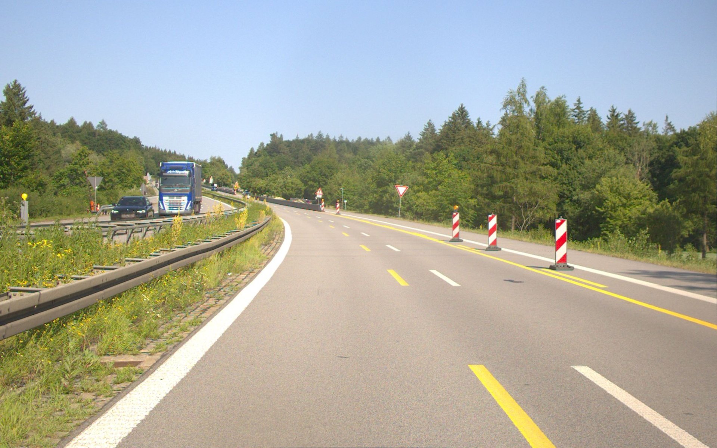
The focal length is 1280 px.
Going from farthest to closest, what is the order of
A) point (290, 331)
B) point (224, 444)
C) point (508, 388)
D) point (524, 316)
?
point (524, 316)
point (290, 331)
point (508, 388)
point (224, 444)

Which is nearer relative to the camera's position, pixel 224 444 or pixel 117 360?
pixel 224 444

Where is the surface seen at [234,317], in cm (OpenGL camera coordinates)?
(-165, -133, -1735)

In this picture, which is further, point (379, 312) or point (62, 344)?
point (379, 312)

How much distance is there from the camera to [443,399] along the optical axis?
33.6ft

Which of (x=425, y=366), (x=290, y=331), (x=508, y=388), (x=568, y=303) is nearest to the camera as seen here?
(x=508, y=388)

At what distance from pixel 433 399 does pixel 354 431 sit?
1557 mm

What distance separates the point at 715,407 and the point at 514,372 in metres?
2.46

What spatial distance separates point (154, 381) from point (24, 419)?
2.98m

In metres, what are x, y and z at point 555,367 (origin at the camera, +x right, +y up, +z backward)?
(1.92, -1.41, -12.33)

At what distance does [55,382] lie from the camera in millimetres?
10458

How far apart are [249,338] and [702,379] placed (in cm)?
552

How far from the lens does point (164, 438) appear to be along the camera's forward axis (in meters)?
8.54

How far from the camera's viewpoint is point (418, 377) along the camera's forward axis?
11.6 m

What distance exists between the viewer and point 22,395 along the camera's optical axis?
378 inches

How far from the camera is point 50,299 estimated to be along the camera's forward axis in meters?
10.6

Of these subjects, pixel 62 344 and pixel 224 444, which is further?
pixel 62 344

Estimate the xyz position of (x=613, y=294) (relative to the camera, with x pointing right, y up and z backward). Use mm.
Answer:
(4449, -1292, -22110)

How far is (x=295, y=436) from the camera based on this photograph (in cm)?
859

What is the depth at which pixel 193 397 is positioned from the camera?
33.8 feet

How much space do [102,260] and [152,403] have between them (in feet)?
21.1

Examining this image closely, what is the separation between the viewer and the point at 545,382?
442 inches

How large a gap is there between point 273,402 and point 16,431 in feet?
8.38
